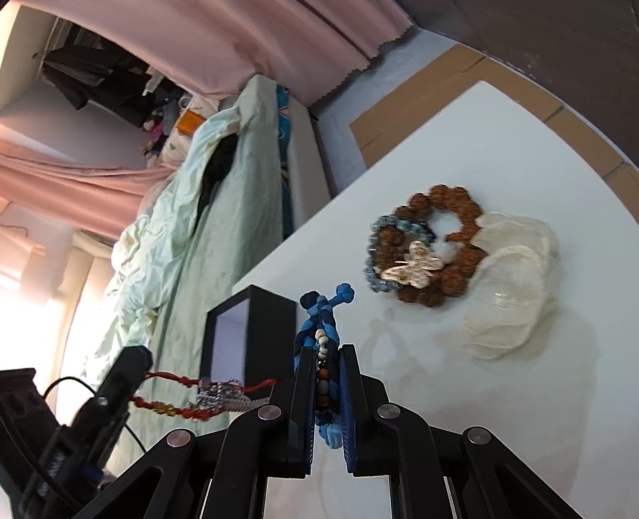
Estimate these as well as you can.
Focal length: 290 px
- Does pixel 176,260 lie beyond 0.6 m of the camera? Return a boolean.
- true
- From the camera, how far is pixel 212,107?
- 150.2 cm
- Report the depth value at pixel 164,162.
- 172.4 cm
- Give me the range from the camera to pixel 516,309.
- 13.9 cm
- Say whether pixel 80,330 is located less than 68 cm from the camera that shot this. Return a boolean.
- false
